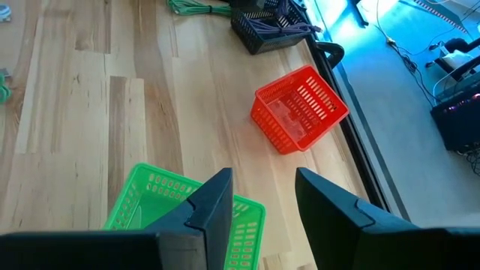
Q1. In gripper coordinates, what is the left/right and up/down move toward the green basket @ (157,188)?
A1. left by 4 in; down by 4 in

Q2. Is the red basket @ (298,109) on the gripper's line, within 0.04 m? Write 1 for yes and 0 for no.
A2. 0

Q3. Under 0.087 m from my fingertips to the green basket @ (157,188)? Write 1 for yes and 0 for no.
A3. 0

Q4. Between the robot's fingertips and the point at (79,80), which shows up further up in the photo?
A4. the point at (79,80)

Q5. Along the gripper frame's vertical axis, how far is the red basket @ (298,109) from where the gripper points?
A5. down by 2 in

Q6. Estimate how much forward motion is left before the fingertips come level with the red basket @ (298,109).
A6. 14 in

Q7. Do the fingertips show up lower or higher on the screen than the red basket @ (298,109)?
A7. lower

